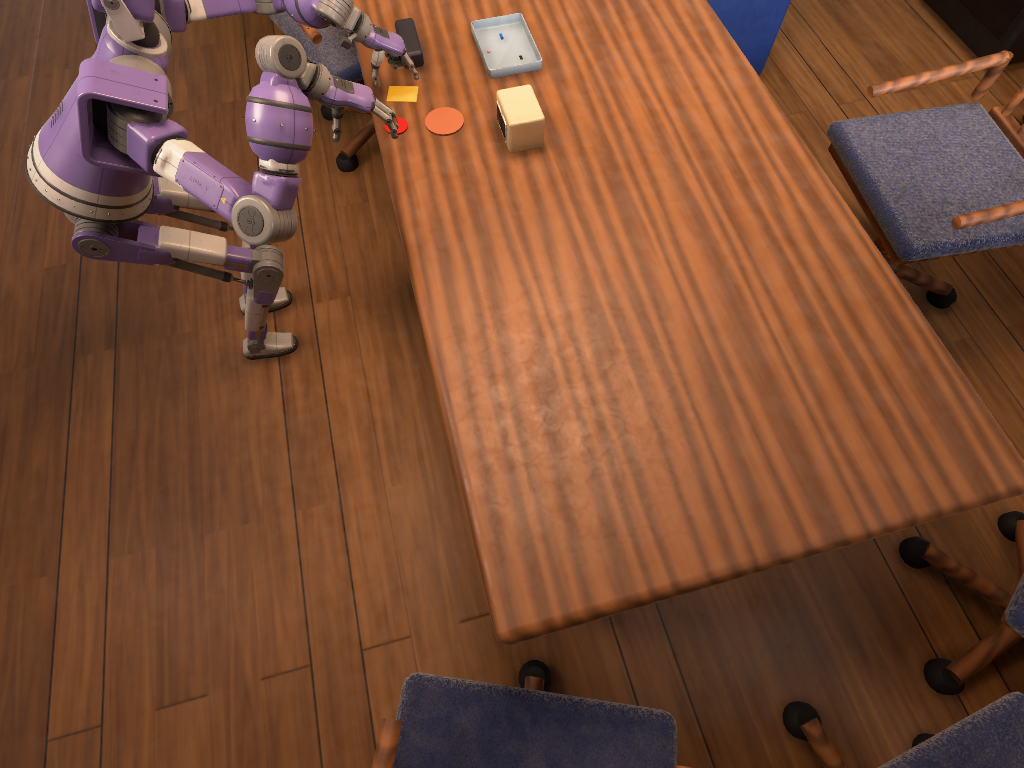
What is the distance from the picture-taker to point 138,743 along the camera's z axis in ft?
5.076

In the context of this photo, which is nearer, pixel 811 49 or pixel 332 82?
pixel 332 82

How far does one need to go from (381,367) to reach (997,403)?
6.831 feet

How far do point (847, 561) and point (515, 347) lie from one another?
1268 mm

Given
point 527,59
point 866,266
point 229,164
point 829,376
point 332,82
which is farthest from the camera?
point 229,164

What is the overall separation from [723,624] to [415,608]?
0.880 m

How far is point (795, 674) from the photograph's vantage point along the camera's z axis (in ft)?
5.268

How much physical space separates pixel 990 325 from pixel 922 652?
120.5 centimetres

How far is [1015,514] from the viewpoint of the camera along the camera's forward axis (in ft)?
5.742

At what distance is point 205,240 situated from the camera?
61.93 inches

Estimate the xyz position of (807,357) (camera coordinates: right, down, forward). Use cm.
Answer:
(60.6, -5.4, 120.1)

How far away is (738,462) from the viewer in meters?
1.103

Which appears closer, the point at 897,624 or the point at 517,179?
the point at 517,179

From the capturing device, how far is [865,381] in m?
1.176

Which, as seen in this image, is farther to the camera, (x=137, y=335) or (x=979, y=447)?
(x=137, y=335)

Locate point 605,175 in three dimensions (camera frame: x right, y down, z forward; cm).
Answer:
(22.8, -50.9, 142.9)

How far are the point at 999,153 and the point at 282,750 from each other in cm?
267.6

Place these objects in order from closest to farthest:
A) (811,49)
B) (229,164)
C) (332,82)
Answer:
1. (332,82)
2. (229,164)
3. (811,49)

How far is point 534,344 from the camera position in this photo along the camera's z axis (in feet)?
4.004

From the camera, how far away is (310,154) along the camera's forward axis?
2495 millimetres

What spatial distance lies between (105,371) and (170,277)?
419 millimetres

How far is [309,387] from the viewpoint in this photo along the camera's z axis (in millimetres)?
2006

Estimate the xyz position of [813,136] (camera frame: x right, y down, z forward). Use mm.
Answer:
(1296, -1064, 2516)
